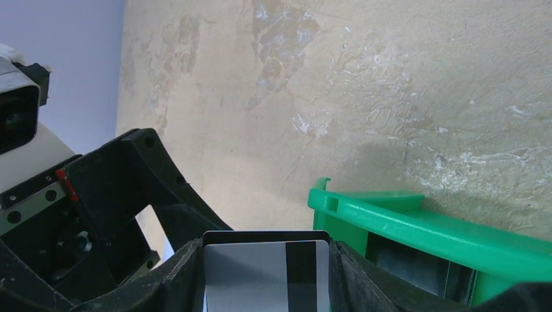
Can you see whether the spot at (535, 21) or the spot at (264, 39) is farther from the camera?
the spot at (264, 39)

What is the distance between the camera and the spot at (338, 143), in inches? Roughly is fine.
10 inches

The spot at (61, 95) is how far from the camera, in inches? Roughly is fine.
28 inches

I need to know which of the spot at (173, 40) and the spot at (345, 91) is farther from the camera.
the spot at (173, 40)

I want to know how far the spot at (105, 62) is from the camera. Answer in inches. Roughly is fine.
30 inches

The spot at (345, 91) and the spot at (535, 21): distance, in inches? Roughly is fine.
5 inches

